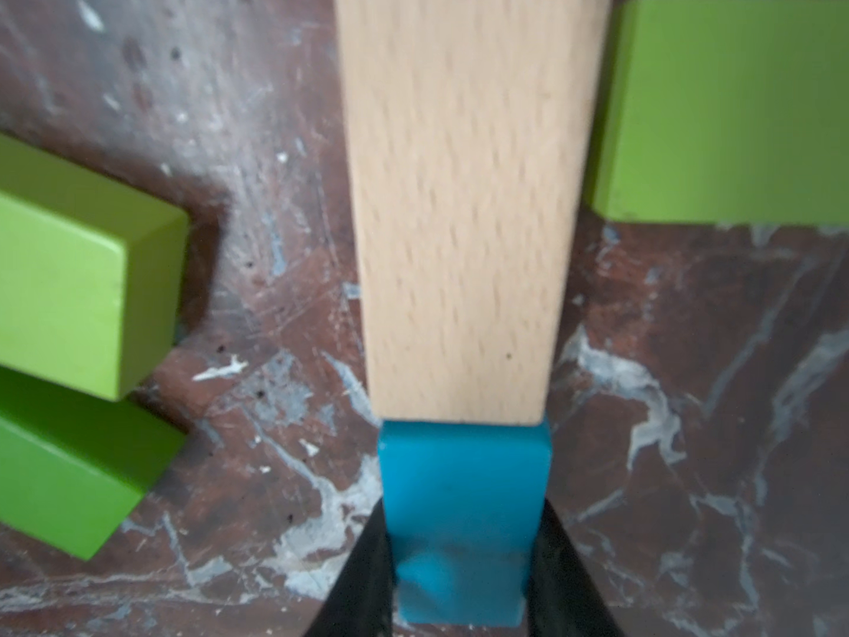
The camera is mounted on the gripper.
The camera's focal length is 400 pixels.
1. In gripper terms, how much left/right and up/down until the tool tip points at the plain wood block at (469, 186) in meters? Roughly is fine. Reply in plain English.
The alignment correction needed for the plain wood block at (469, 186) in the gripper frame is 0.00 metres right and 0.08 metres up.
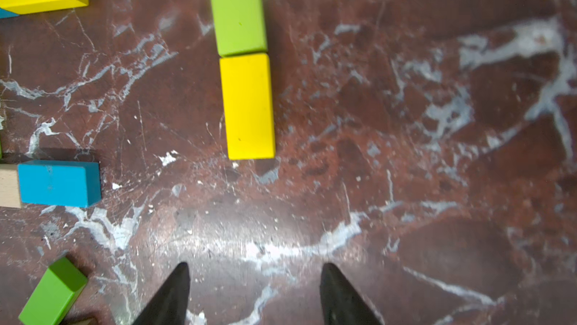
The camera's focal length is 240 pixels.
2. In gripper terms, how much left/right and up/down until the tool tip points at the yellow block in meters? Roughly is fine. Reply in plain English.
The alignment correction needed for the yellow block in the gripper frame is 0.01 metres left and 0.03 metres up.
